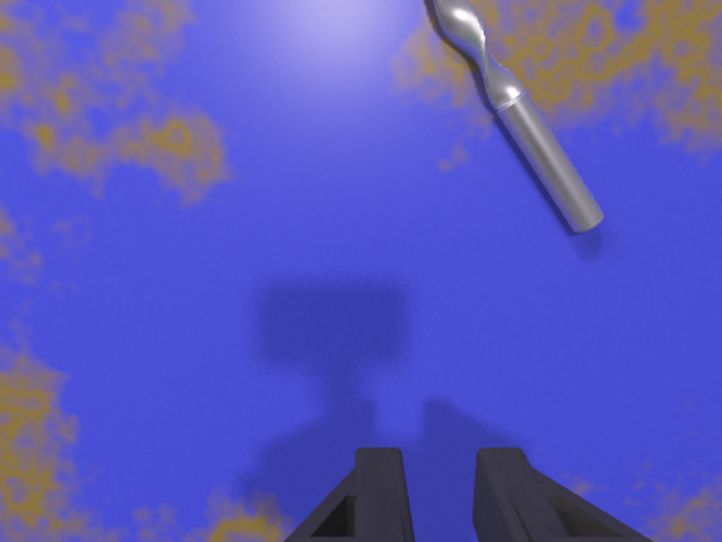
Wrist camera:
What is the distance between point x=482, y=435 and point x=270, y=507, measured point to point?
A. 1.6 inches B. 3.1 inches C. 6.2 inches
B
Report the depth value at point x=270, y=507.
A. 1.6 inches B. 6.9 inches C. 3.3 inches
B
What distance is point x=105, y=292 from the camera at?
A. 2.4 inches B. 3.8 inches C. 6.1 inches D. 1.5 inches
C
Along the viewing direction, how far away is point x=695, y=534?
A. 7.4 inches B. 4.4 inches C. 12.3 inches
A
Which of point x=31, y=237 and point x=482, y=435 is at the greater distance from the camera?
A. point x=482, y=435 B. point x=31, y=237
A
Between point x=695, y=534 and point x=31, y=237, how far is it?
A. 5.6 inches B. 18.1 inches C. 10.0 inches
C
